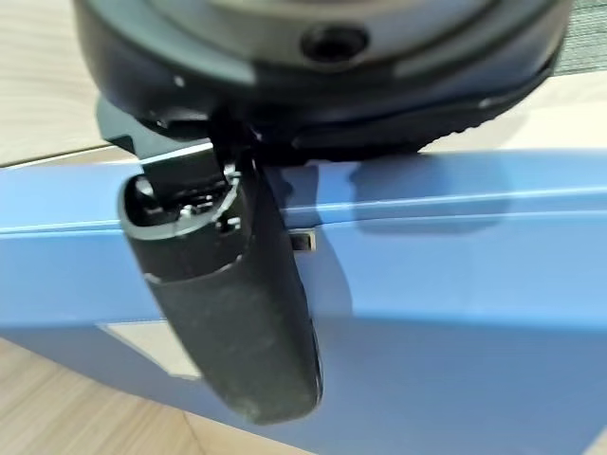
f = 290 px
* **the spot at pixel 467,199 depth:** 71 mm
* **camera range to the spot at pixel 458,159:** 81 mm
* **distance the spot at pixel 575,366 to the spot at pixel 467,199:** 81 mm
